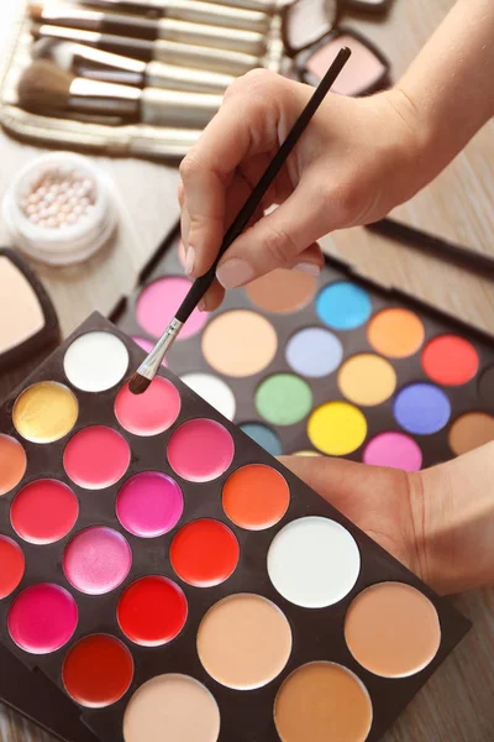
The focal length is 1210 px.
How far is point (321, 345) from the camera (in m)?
0.62
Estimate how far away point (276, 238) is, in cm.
52.5
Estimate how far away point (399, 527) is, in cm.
56.3
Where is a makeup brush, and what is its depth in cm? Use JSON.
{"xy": [235, 230], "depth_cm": 52.9}
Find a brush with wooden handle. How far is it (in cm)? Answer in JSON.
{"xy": [154, 48], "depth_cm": 66.4}
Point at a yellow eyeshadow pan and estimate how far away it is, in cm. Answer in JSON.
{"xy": [45, 412], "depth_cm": 53.1}
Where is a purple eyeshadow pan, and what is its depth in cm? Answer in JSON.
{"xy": [421, 408], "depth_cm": 60.3}
